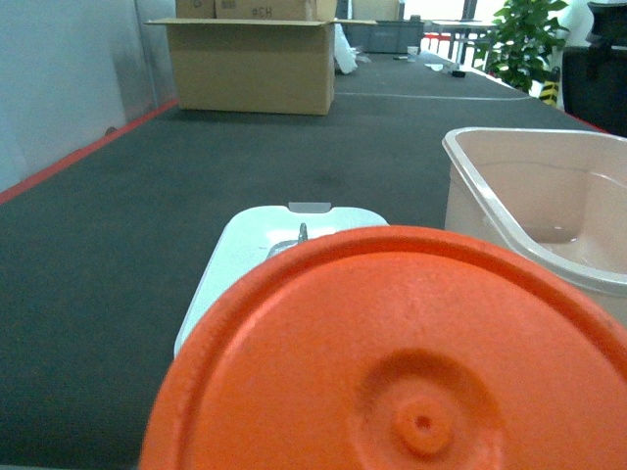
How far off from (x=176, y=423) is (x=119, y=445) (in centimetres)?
29.0

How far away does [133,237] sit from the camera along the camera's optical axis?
1.831 feet

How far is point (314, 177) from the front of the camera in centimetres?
76.0

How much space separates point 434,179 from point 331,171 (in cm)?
20.0

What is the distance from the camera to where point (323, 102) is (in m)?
1.147

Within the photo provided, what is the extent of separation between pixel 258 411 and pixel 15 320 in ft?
1.491

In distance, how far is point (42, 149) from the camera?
800 millimetres

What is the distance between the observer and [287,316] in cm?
9.0

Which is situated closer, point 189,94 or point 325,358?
point 325,358

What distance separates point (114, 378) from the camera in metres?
0.351

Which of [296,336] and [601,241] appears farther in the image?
[601,241]

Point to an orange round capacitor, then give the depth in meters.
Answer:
(392, 371), 0.082 meters

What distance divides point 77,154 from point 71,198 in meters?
0.273

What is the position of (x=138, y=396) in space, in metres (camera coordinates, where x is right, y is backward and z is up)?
(-0.157, -0.336, -0.130)

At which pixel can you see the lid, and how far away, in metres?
(245, 245), 0.515 metres

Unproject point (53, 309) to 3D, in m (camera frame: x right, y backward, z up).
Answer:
(-0.291, -0.425, -0.071)

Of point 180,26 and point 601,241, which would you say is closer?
point 601,241

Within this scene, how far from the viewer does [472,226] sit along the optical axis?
1.276 feet

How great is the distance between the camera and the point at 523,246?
26.5 centimetres
